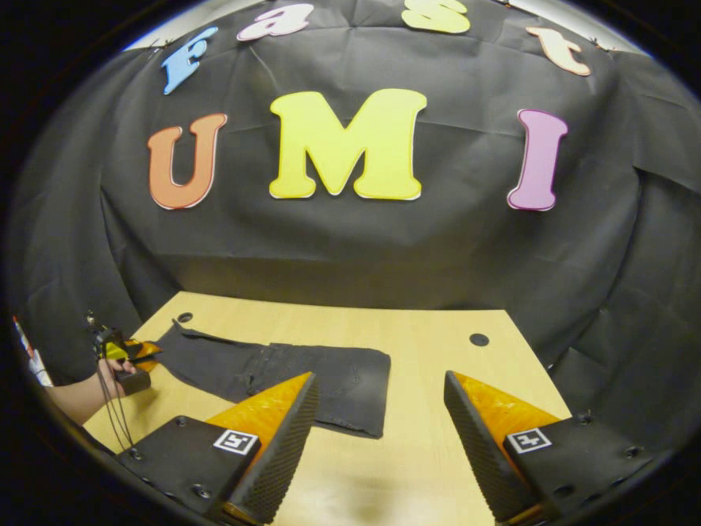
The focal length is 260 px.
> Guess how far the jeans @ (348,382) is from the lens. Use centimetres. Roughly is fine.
around 46 centimetres
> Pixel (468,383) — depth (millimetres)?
around 111 millimetres
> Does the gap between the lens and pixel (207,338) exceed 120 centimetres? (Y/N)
N
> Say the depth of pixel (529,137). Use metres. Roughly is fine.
around 0.42 metres
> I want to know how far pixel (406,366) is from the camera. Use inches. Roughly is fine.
around 20 inches
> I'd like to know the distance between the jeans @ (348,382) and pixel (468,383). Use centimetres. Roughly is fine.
around 41 centimetres
